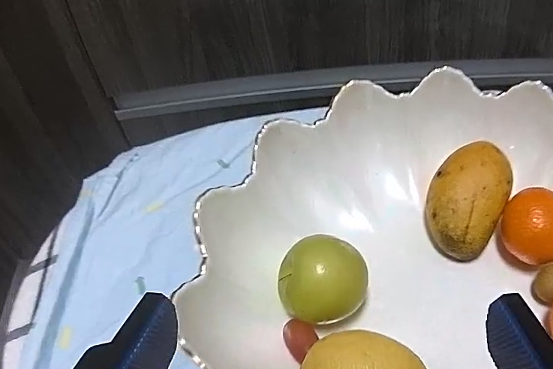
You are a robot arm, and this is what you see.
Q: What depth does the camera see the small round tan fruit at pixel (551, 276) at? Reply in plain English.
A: Around 9 inches.
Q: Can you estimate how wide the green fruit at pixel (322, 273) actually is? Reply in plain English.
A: It's about 2 inches across.
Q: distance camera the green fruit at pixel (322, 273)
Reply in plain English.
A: Roughly 9 inches from the viewpoint.
